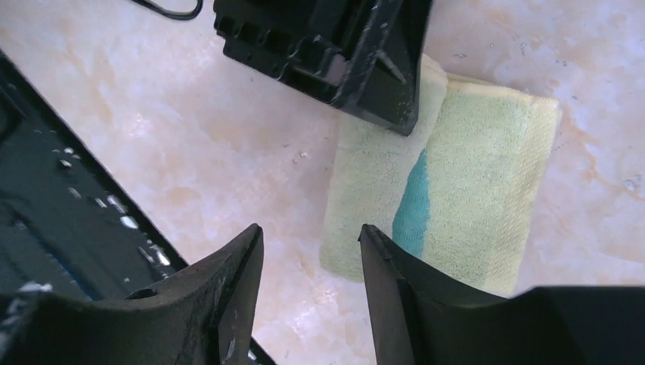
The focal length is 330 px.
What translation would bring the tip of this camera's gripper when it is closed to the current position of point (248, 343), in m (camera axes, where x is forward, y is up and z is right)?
(-0.031, -0.037, -0.023)

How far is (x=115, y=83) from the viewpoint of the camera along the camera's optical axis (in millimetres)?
220

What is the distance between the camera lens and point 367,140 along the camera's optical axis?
207 mm

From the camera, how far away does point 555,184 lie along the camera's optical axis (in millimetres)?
212

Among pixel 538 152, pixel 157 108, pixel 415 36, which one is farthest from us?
pixel 157 108

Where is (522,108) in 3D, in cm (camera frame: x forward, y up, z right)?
(19.1, 4.5, 11.7)

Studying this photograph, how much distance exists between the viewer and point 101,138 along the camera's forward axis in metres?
0.225

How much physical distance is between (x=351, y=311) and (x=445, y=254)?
2.98 inches

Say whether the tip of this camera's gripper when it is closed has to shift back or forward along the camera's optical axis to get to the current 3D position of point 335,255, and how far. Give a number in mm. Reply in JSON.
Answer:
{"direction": "forward", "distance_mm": 73}

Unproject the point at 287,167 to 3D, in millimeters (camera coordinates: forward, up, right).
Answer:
(220, 11, -24)

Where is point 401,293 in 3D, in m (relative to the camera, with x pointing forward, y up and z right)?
(0.080, -0.027, 0.019)

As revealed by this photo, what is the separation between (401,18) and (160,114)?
168 millimetres

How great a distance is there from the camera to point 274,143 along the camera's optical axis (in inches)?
8.61

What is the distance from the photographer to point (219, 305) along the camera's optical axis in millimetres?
81

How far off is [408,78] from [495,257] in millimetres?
130

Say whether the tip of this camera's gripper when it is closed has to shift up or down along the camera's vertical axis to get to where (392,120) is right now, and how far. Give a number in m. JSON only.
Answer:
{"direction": "up", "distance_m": 0.052}

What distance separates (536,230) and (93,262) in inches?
12.12

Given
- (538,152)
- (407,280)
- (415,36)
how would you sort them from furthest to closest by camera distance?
(538,152)
(415,36)
(407,280)

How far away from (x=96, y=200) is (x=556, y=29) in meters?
0.323

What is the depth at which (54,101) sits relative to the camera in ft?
0.734

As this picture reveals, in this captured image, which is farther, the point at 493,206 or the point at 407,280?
the point at 493,206

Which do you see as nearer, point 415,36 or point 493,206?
point 415,36

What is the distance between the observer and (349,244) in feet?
0.717

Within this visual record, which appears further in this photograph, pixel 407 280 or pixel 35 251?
pixel 35 251

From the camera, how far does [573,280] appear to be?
0.219m

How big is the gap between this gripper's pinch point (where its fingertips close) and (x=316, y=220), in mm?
75

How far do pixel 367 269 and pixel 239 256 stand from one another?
0.173ft
